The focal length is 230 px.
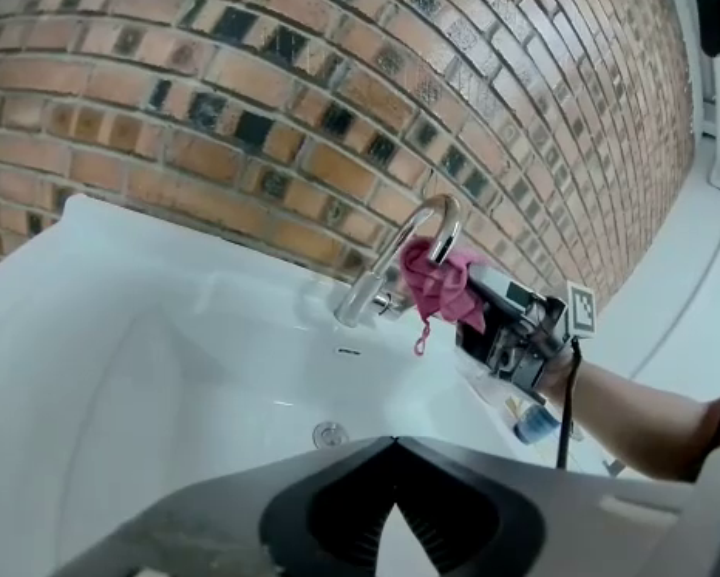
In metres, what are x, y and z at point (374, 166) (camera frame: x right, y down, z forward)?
(0.020, -0.195, 0.354)

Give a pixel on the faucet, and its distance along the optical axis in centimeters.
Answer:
[363,294], 38.7 centimeters

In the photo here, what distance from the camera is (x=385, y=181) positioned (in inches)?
14.62

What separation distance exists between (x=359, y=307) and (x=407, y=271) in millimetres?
151

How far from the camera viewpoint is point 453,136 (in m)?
0.348

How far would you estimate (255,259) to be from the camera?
37.4 centimetres

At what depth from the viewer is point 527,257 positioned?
537mm

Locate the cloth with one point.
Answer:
(434,282)

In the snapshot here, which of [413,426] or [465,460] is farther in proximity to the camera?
[413,426]

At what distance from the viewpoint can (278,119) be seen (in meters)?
0.289

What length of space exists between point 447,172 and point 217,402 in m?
0.522

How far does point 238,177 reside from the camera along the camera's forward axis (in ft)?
1.035

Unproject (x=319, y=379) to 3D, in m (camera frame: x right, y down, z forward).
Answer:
(-0.072, 0.153, 0.374)

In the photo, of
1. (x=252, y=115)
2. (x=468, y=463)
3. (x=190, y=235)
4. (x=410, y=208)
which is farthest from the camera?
(x=410, y=208)

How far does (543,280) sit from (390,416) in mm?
620

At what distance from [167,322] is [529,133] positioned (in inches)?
27.50

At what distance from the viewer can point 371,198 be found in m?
0.382

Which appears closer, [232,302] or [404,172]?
[232,302]

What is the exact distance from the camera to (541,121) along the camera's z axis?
0.348 meters
